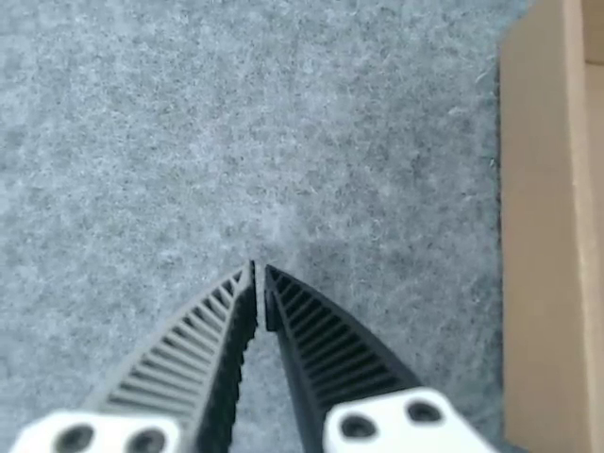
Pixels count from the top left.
<question>Which is at a greater distance from the camera, point x=573, y=230 or point x=191, y=41?</question>
<answer>Point x=191, y=41 is further.</answer>
<question>Estimate how far from the lens point x=297, y=98 is. Measure in meters. Round it.</question>
<answer>Depth: 0.17 metres.</answer>
<question>How far apart, point to point, are point x=433, y=109 and point x=438, y=354 in meters? Round it.</question>
<answer>It comes to 0.09 metres.</answer>
<question>In this picture, how far from the camera is point x=427, y=68 in meters? Round it.</question>
<answer>Maybe 0.17 metres.</answer>
<question>Point x=427, y=68 is how far from point x=573, y=230 in meters? Round it.</question>
<answer>I'd say 0.09 metres.</answer>
<question>Given 0.3 metres, is point x=70, y=210 nearer the camera than that? Answer yes or no.</question>
<answer>Yes.</answer>
<question>Range to point x=438, y=354 in meters? Round it.</question>
<answer>Somewhere near 0.16 metres.</answer>
<question>what is distance of point x=433, y=109 to the camera
Measure in meters. Round it.</question>
<answer>Around 0.17 metres.</answer>
